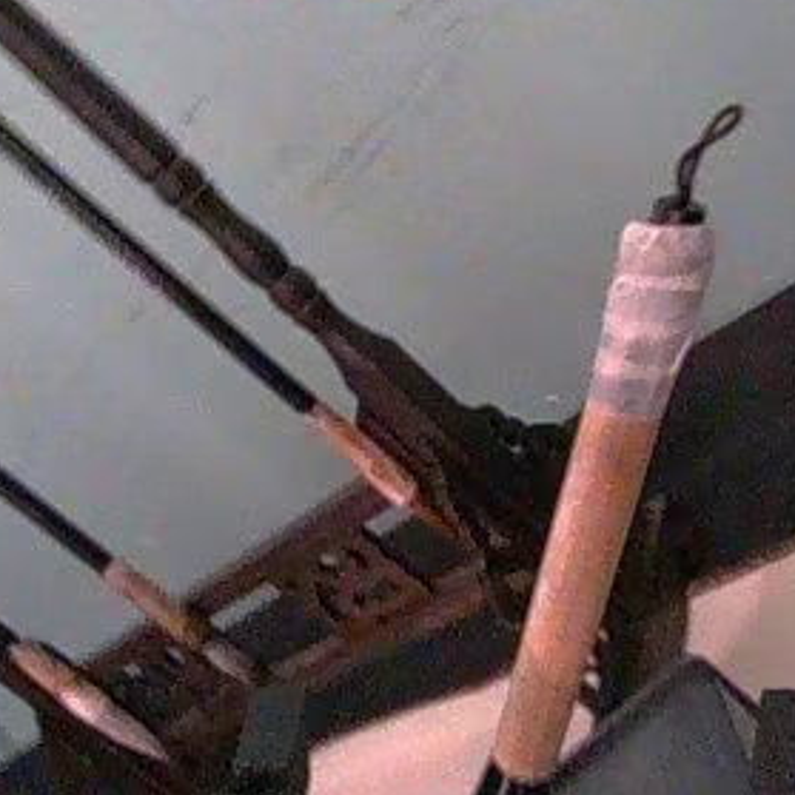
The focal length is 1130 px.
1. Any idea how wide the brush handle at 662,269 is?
Roughly 13 millimeters
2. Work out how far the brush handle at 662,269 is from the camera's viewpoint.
Roughly 174 millimeters
